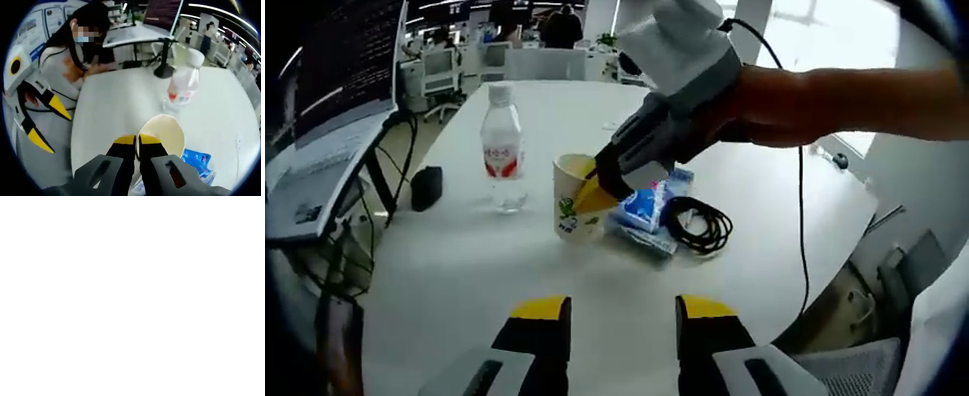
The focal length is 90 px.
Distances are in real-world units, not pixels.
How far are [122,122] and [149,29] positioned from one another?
1.271 ft

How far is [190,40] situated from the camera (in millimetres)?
2600

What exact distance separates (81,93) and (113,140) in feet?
0.722

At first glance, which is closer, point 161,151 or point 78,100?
point 161,151

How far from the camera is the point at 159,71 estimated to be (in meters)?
0.315

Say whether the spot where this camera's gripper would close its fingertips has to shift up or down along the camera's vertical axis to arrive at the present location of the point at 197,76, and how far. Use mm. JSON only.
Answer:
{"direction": "up", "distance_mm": 89}

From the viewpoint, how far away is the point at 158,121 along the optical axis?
108 millimetres

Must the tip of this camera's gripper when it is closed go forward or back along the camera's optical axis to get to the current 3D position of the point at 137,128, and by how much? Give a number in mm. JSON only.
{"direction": "forward", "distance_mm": 77}

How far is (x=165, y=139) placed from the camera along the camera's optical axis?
10.4cm

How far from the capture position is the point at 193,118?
205mm

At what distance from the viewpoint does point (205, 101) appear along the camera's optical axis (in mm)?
236

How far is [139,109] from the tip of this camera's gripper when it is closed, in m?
0.110

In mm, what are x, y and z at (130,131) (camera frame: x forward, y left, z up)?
(200, 9, -86)

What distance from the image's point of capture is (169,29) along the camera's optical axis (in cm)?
22.3

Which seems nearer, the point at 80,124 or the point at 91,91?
the point at 80,124

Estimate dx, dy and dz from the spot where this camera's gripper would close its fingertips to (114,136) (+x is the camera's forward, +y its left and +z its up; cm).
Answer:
(6.4, 6.1, -4.4)

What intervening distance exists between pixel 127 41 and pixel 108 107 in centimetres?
21.2

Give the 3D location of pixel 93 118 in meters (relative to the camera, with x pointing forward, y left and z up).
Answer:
(0.224, 0.116, -0.065)

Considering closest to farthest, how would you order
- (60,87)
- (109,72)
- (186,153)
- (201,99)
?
1. (186,153)
2. (60,87)
3. (201,99)
4. (109,72)

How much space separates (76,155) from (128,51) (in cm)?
151.7

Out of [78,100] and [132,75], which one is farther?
[132,75]

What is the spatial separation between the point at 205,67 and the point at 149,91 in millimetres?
430

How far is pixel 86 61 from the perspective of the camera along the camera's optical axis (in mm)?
526

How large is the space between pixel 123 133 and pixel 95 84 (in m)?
0.218

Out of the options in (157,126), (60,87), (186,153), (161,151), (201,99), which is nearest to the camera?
(161,151)

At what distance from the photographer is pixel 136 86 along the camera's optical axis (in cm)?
29.5

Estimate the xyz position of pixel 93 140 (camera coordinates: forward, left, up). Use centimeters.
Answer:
(18.2, 10.3, -11.6)
